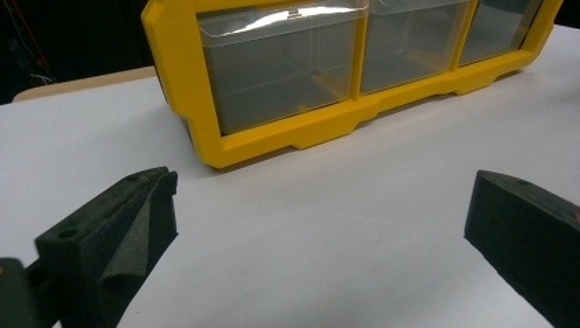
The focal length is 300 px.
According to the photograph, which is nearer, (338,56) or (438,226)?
(438,226)

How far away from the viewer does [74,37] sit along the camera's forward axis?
1.207 m

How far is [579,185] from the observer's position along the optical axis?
0.677ft

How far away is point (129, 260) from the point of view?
0.221 feet

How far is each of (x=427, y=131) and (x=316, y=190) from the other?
0.127m

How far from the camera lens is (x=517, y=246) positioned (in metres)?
0.073

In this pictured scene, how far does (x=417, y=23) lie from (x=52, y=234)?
10.76 inches

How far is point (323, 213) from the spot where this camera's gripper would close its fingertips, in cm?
8.2

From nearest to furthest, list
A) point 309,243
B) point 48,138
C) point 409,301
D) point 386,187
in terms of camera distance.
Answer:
point 409,301
point 309,243
point 386,187
point 48,138

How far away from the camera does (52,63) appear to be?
4.122 ft

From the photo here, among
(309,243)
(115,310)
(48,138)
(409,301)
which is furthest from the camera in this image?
(48,138)

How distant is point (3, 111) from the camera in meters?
0.311

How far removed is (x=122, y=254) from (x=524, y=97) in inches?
15.08

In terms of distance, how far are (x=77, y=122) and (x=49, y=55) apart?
51.61 inches

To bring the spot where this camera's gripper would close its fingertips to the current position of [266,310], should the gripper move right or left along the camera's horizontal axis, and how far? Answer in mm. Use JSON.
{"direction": "left", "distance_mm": 21}

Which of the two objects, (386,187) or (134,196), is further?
(386,187)

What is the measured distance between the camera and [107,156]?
24.4cm

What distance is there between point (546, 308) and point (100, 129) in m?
0.326

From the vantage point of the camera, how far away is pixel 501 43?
12.50 inches

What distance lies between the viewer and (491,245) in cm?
8.1

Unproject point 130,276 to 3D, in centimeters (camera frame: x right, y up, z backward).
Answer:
(-3.7, -2.6, -6.8)

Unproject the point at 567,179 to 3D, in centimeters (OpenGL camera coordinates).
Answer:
(19.8, -1.1, -21.1)

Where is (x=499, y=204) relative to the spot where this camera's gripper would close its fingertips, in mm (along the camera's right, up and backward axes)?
(45, -3, 36)

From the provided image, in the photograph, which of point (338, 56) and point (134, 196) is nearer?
point (134, 196)

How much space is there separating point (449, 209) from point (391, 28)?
145 mm

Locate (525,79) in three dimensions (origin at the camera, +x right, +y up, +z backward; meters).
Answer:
(0.271, 0.097, -0.338)

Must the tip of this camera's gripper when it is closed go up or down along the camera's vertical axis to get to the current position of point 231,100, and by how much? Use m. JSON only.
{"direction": "up", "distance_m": 0.051}
